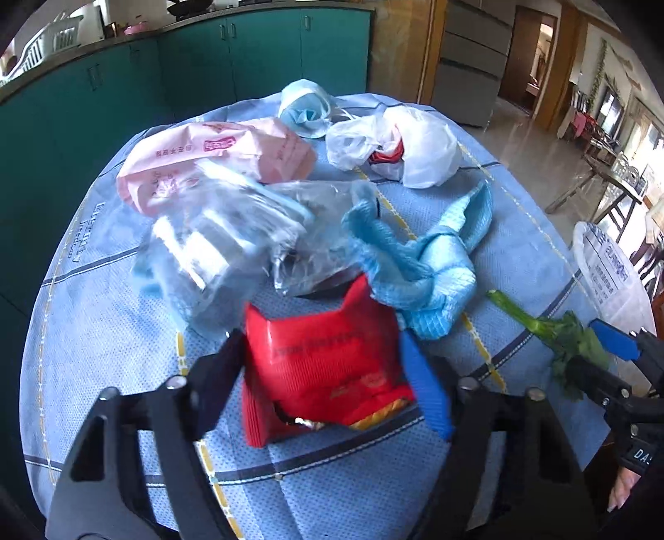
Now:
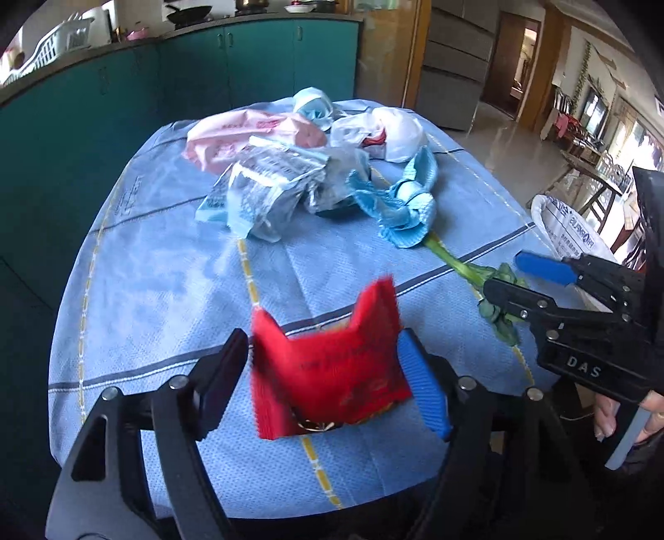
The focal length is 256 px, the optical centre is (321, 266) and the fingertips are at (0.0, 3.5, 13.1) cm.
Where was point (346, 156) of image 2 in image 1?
[337, 198]
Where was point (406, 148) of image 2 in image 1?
[432, 169]
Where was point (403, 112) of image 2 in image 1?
[425, 114]
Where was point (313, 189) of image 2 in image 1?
[279, 261]
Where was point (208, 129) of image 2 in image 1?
[139, 159]
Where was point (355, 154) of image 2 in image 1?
[352, 194]
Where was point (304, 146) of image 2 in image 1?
[273, 177]
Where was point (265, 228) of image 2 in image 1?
[210, 321]
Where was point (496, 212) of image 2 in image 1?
[541, 260]
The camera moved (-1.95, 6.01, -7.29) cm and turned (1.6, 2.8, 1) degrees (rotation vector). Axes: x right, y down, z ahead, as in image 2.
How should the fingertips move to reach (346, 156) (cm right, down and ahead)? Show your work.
Same point in image 1: (337, 198)
Lens distortion: too large to triangulate
Estimated depth ≈ 19.3 cm
Right of the camera ≈ 2.0 cm
Down from the camera ≈ -8.9 cm
Offset = (right, down, depth) − fingertips = (2.0, -8.9, 19.3) − (0.0, 3.5, 13.1) = (2.0, -12.4, 6.2) cm
Is that point where the fingertips would close? no
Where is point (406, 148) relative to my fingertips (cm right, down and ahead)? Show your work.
Same point in image 1: (432, 169)
Lens distortion: too large to triangulate
Estimated depth ≈ 24.3 cm
Right of the camera ≈ 9.1 cm
Down from the camera ≈ -12.8 cm
Offset = (right, down, depth) − fingertips = (9.1, -12.8, 24.3) − (0.0, 3.5, 13.1) = (9.1, -16.3, 11.2) cm
Is that point where the fingertips would close? no
